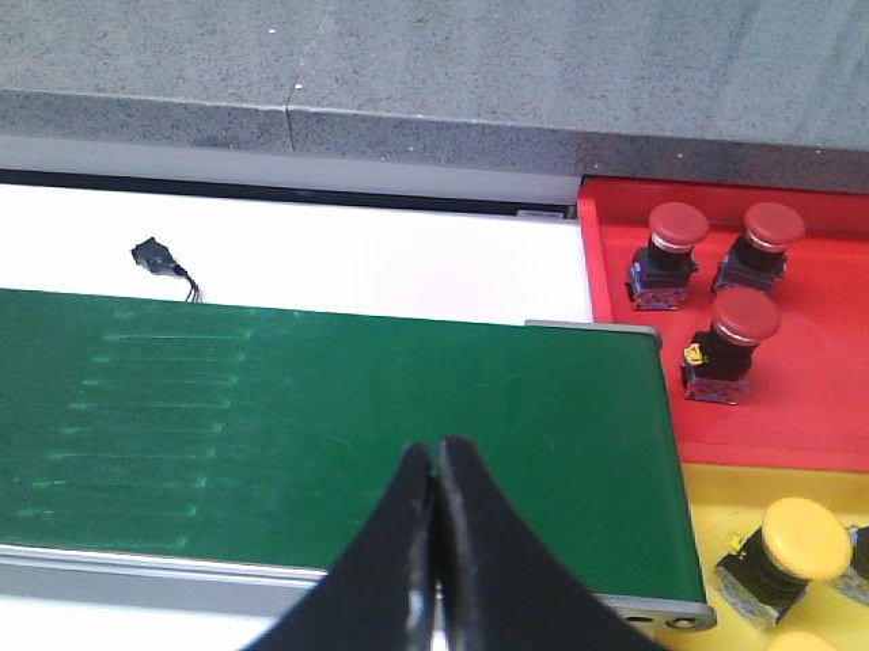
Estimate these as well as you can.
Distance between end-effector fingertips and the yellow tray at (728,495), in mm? Roughly 326 mm.
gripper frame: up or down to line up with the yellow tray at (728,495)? It's down.
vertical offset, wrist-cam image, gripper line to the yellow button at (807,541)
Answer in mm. Estimate: 132 mm down.
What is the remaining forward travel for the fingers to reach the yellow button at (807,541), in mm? About 149 mm.
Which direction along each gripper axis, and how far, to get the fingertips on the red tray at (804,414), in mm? Shift 235 mm right, 144 mm down and 286 mm forward.
